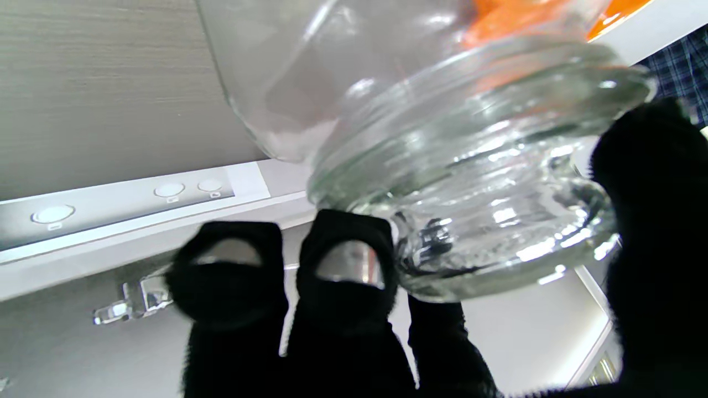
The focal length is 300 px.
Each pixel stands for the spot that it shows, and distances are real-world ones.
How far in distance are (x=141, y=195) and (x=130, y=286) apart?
0.10m

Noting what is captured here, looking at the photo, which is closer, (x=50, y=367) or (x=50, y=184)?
(x=50, y=367)

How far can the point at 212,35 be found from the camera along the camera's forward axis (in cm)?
19.3

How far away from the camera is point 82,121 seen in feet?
0.73

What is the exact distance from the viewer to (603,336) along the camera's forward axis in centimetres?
58.3

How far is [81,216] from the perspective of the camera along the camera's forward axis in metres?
0.31

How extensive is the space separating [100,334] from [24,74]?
0.22 metres

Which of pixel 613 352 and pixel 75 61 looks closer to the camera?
pixel 75 61

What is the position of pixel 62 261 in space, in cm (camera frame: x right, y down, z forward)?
(-28.4, 6.2, 28.2)

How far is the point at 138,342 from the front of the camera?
10.92 inches

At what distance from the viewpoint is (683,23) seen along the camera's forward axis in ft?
1.61

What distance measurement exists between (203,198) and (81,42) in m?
0.22

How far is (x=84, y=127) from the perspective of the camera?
232mm

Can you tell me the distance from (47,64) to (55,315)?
8.87 inches

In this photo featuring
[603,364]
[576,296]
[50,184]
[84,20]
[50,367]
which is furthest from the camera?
[576,296]

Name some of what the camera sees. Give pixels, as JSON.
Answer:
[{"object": "funnel", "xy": [498, 249]}, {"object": "jar", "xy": [311, 71]}]

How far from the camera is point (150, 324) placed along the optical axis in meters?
0.29

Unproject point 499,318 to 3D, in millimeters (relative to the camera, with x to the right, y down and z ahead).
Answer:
(215, 190, 470)
